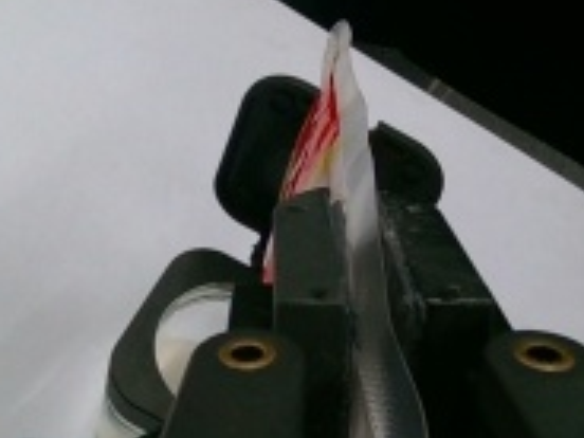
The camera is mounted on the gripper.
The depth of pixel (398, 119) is 48.5 cm.
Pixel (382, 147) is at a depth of 22.1 cm.
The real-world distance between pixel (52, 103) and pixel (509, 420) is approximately 37.9 cm.
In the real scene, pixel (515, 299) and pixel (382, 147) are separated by 23.4 cm, point to point.
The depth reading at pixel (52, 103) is 40.0 cm.
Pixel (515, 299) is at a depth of 41.7 cm.
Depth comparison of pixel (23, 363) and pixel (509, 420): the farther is pixel (23, 363).
